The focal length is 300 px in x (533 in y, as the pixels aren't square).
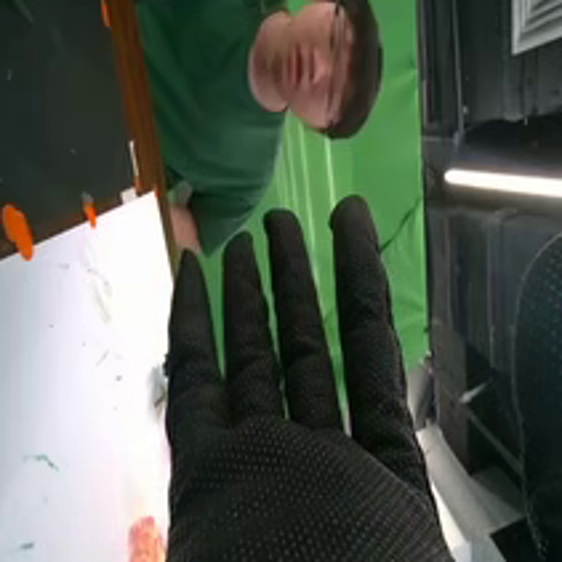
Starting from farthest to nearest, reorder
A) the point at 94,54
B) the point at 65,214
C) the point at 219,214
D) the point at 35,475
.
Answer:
the point at 219,214 > the point at 94,54 > the point at 65,214 > the point at 35,475

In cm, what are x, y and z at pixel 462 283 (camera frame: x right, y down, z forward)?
(165.2, 1.3, 270.6)

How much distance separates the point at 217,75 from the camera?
721mm

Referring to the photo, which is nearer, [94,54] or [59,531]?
[59,531]

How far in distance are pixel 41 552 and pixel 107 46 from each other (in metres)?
0.309

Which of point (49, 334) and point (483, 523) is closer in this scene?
point (49, 334)

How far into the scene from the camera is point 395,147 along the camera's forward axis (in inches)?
61.13

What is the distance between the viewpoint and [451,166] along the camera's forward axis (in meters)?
2.718

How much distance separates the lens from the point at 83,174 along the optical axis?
265 mm

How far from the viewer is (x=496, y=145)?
2342 millimetres

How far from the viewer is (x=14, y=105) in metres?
0.195

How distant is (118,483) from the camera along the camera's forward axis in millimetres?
255

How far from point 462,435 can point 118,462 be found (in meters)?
3.738

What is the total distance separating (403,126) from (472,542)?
2410 mm

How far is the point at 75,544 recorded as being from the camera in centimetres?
19.7

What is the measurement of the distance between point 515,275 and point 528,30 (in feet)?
3.049

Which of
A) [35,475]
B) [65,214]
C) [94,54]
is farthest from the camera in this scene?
[94,54]

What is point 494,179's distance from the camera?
6.594 feet

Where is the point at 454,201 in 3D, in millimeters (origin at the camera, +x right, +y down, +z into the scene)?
(1636, -426, 2805)

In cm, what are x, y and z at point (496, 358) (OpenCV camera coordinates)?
(175.8, 35.4, 240.8)

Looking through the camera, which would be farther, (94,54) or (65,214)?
(94,54)

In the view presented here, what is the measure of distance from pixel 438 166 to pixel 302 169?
2018 mm

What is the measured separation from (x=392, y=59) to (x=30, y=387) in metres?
1.655
